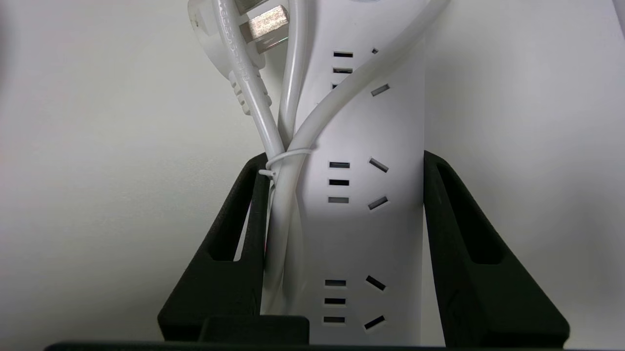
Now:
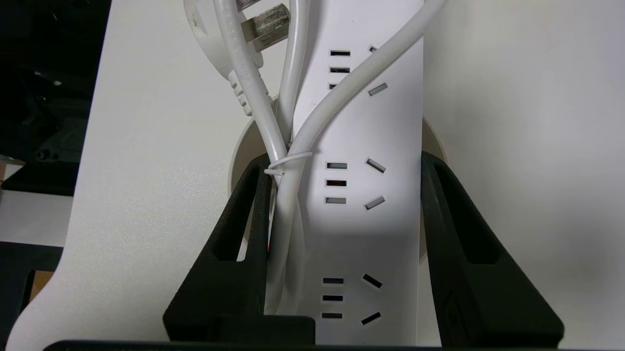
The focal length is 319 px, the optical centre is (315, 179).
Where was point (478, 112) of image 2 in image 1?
out of view
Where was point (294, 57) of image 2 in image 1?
moved
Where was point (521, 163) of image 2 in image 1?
out of view
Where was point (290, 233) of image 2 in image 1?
moved
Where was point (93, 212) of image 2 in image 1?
out of view
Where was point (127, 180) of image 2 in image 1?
out of view
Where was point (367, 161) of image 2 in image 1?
moved
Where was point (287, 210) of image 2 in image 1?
moved
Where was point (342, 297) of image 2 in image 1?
moved
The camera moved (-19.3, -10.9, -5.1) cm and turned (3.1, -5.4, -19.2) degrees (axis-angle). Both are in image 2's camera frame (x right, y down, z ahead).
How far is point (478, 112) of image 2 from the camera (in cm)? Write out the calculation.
Same point in image 1: out of view, so can't triangulate
Depth ≈ 24.1 cm
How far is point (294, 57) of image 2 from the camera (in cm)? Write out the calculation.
Same point in image 1: it moved, so can't triangulate
Depth ≈ 12.0 cm
